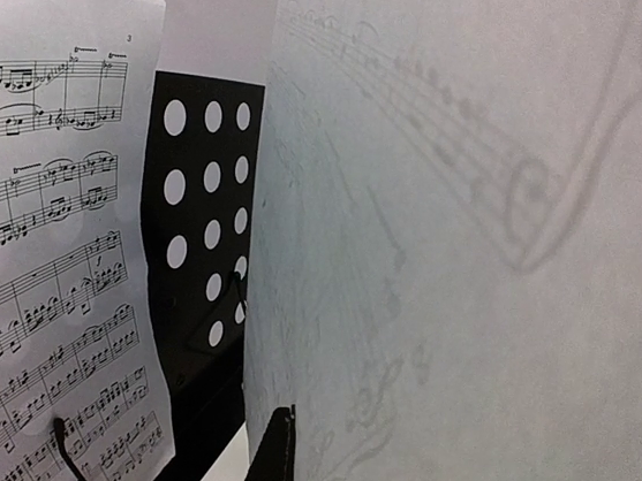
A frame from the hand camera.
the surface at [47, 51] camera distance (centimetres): 11.3
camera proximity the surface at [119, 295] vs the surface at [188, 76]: surface at [119, 295]
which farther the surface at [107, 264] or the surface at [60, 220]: surface at [107, 264]
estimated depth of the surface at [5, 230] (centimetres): 11.5
